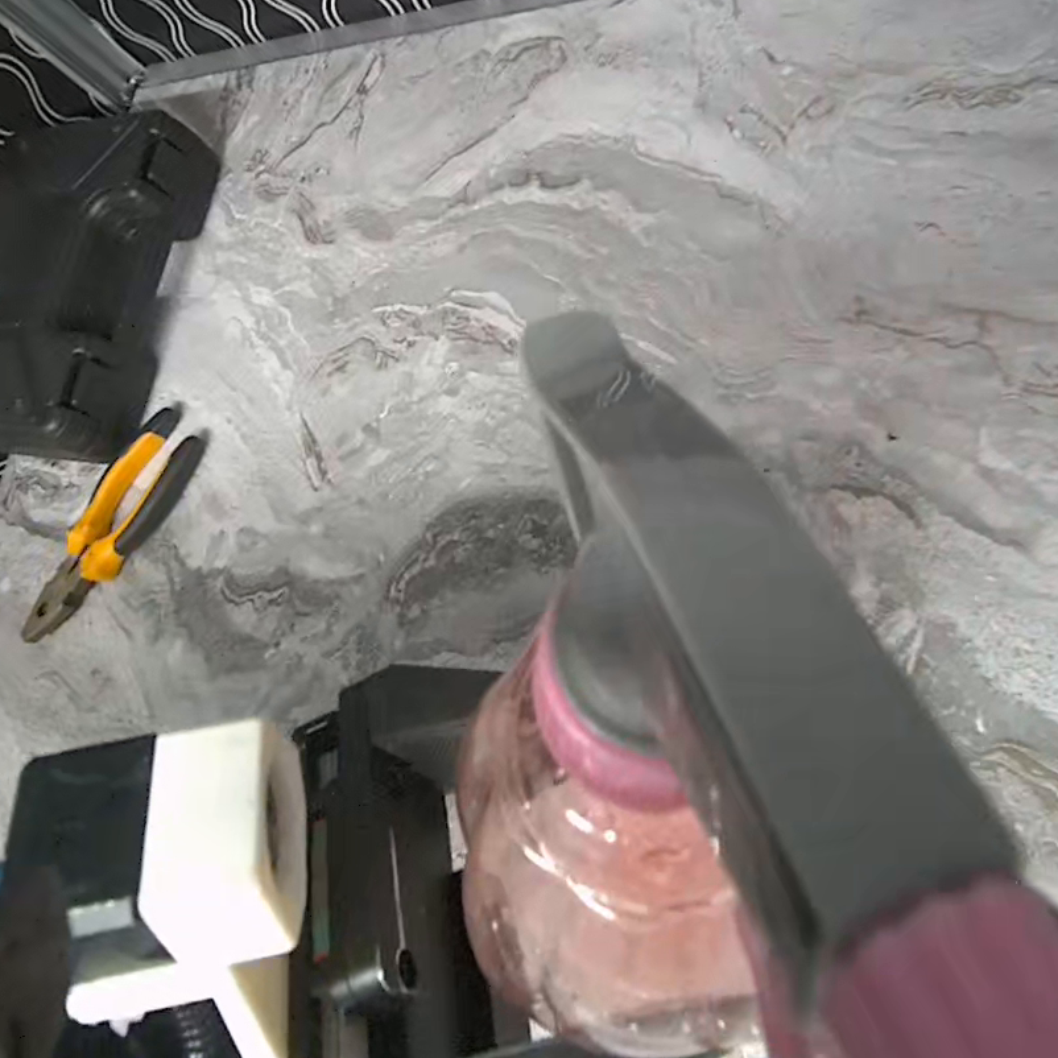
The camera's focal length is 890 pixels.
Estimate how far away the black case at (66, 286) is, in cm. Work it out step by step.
Real span ≈ 23.6 cm
Endpoints: (4, 452), (131, 116)
Apparent span = √((131 - 4)² + (452 - 116)²) = 359 px
Depth = focal length × real span / apparent span = 890 × 23.6 / 359 = 58.5 cm
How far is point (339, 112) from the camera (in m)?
0.640
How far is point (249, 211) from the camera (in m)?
0.647
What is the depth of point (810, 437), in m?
0.412
